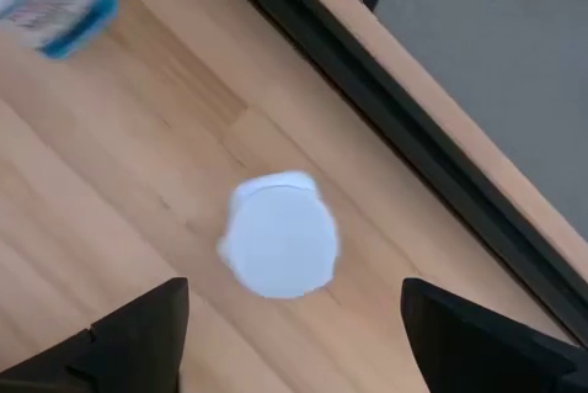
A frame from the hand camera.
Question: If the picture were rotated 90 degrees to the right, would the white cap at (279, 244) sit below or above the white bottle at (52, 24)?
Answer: below

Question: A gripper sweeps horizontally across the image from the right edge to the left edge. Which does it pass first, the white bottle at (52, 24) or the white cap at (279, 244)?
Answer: the white cap

